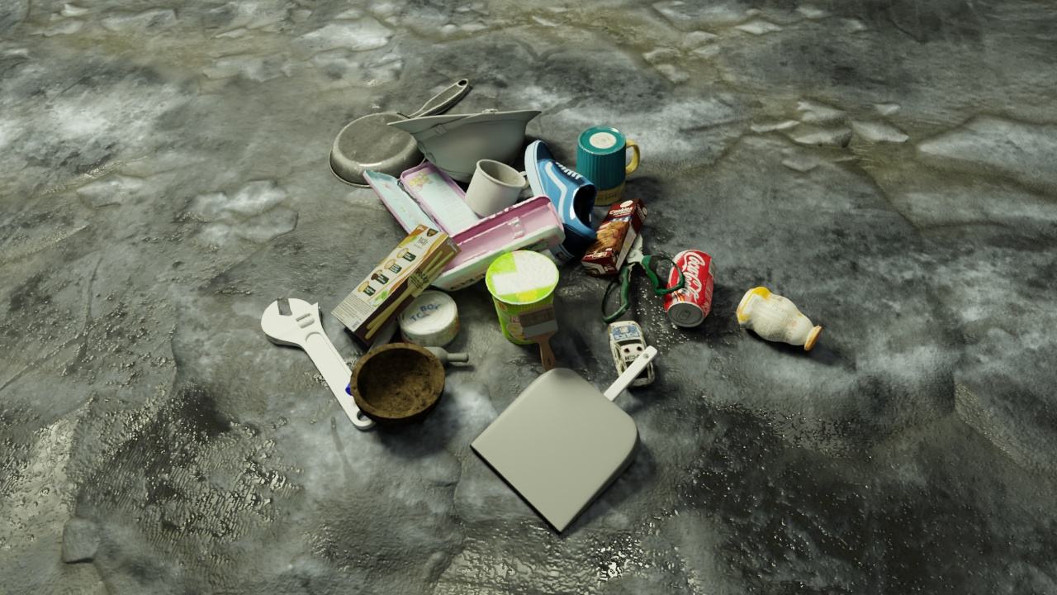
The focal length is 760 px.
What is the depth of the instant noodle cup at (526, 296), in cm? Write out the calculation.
Edges: (521, 250), (521, 344)
Actual size ≈ 13.1 cm
Size in the image = 344 - 250 = 94 px
Distance from the camera = focal length · actual size / size in the image = 760 · 13.1 / 94 = 105.9 cm
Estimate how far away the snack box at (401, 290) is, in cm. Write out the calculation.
Edges: (445, 233), (349, 331)
Actual size ≈ 19.7 cm
Size in the image = √((445 - 349)² + (331 - 233)²) = 137 px
Distance from the camera = focal length · actual size / size in the image = 760 · 19.7 / 137 = 109.3 cm
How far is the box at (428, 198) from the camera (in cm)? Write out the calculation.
Edges: (364, 172), (479, 220)
Actual size ≈ 20.6 cm
Size in the image = √((479 - 364)² + (220 - 172)²) = 125 px
Distance from the camera = focal length · actual size / size in the image = 760 · 20.6 / 125 = 125.2 cm
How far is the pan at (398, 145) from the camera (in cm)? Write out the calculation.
Edges: (333, 142), (469, 89)
Actual size ≈ 27.3 cm
Size in the image = √((469 - 333)² + (142 - 89)²) = 146 px
Distance from the camera = focal length · actual size / size in the image = 760 · 27.3 / 146 = 142.1 cm
